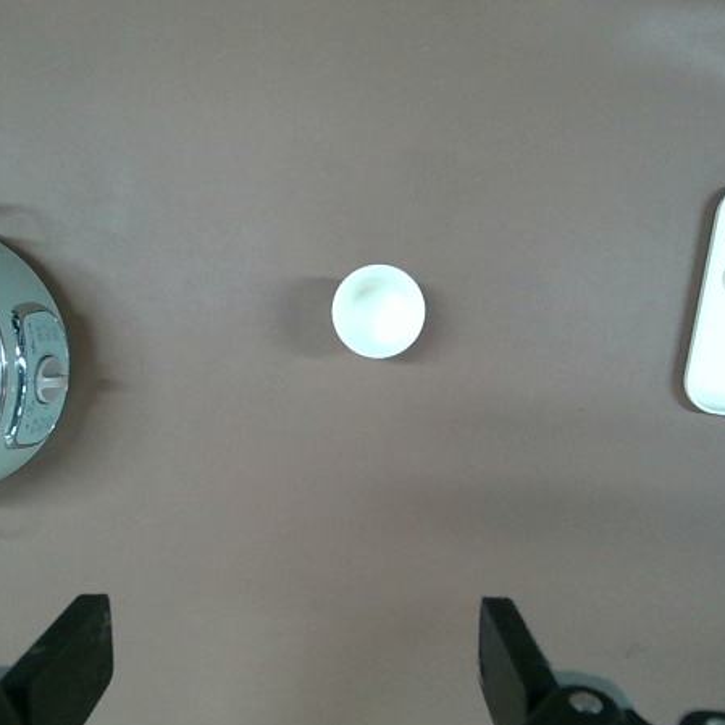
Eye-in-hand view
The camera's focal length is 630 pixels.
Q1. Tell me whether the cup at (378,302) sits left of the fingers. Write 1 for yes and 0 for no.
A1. 0

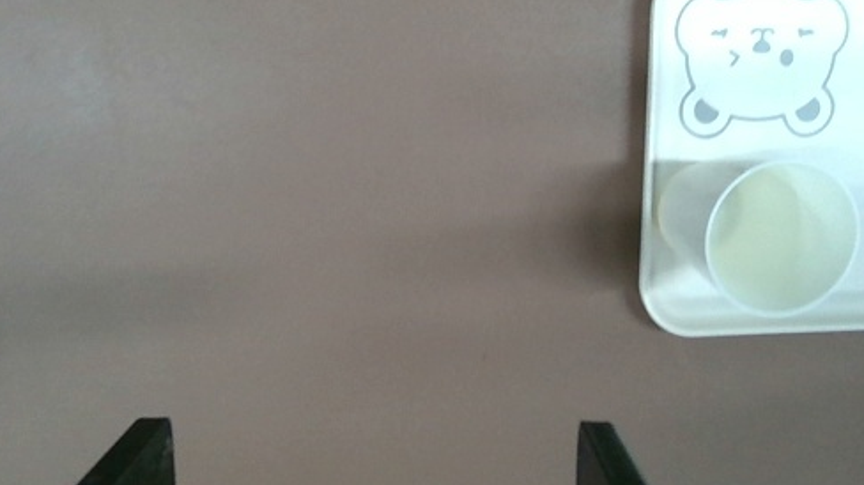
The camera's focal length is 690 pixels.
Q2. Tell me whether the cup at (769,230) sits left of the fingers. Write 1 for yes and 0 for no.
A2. 0

